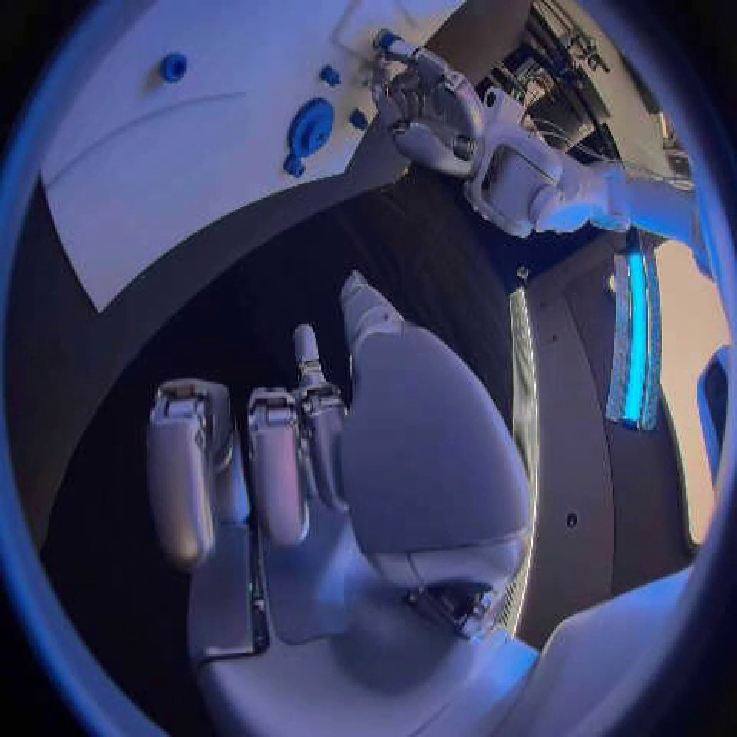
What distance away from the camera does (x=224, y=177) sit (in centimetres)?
14.0

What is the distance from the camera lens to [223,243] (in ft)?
0.721

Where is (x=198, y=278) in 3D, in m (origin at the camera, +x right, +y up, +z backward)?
(-0.215, 0.095, -0.216)

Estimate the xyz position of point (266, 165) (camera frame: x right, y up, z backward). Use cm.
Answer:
(-10.4, 17.9, -17.2)

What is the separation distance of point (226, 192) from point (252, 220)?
90mm

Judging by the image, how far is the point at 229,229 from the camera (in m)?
0.213

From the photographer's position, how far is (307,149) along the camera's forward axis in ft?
0.598

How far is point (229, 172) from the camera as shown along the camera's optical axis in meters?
0.140

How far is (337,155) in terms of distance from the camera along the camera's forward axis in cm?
26.5

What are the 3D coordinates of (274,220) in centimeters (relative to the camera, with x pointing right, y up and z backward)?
(-14.1, 19.1, -28.7)

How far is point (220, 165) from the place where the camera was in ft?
0.410

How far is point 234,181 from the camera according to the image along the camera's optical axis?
0.154m

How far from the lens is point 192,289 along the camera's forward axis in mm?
217
